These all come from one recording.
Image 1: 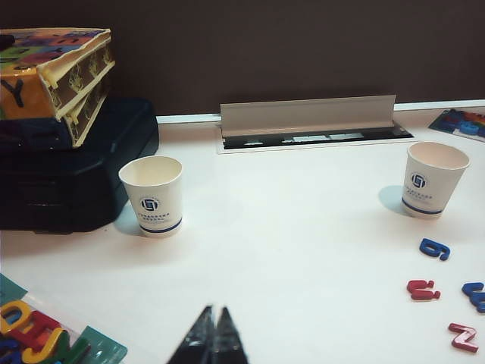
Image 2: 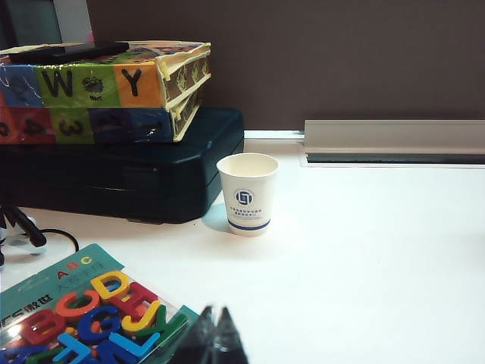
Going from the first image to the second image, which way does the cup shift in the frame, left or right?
right
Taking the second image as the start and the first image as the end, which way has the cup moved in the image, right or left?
left
